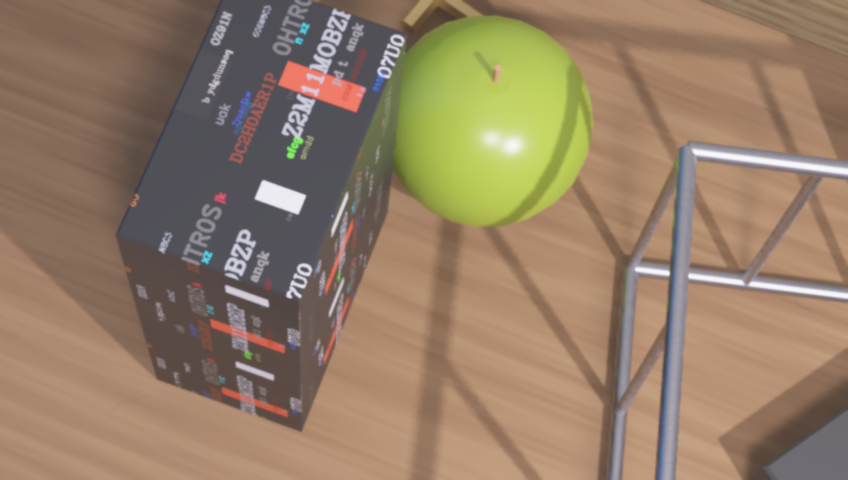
how much behind the box at [264, 202] is point [657, 258]
In cm, please. 17cm
how much behind point [254, 311] is point [739, 22]
In cm, please. 20cm
How far into the scene is point [621, 69], counting from the camera (cm)? 77cm
depth from camera for point [686, 404]
In cm, please. 72cm
For this image, determine the depth of point [495, 178]. In cm, please. 68cm
Depth reading at point [501, 195] (cm)? 69cm
Not the pixel distance, the real one: how far is point [621, 69] from the box at [264, 202] (cm)? 25cm
